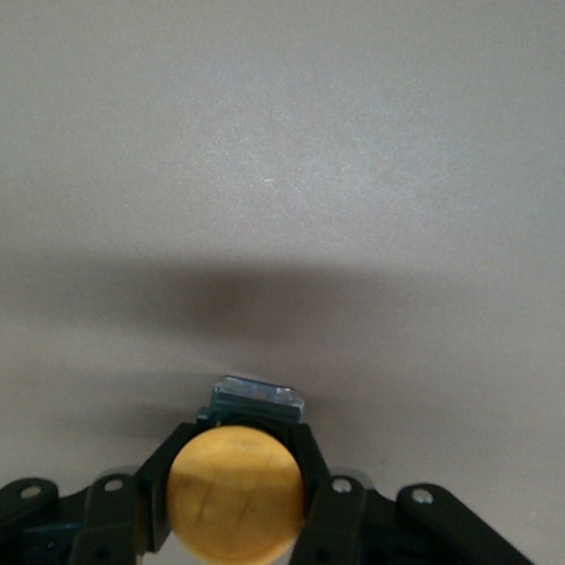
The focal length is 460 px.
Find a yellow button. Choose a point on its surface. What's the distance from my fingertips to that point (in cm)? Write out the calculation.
Where the fingertips would meet: at (246, 450), depth ≈ 16.4 cm
Yellow button: at (234, 493), depth ≈ 12.1 cm
Ahead = object depth − fingertip depth = 12.1 − 16.4 = -4.3 cm
Right of the fingertips ≈ 0.0 cm
Down from the fingertips ≈ -0.4 cm
Straight-line distance = √(ahead² + right² + down²) = √((-4.3)² + 0.0² + (-0.4)²) = 4.3 cm
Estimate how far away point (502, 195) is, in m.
0.19
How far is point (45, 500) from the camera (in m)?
0.10
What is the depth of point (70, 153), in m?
0.19
